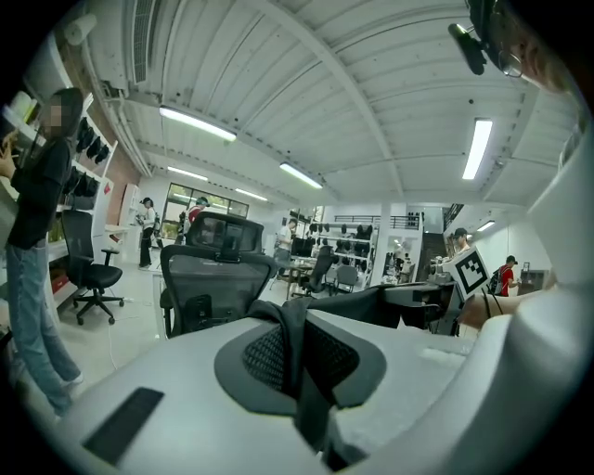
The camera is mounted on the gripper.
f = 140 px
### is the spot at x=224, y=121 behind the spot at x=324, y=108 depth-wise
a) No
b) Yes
b) Yes

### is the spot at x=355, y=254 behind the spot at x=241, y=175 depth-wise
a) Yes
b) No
b) No

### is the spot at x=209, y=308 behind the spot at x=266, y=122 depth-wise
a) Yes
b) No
b) No

